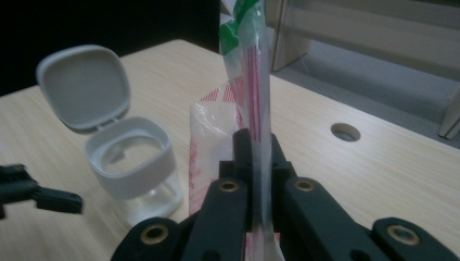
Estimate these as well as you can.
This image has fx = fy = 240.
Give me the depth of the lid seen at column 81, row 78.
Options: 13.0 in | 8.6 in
8.6 in
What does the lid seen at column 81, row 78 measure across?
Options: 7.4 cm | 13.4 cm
7.4 cm
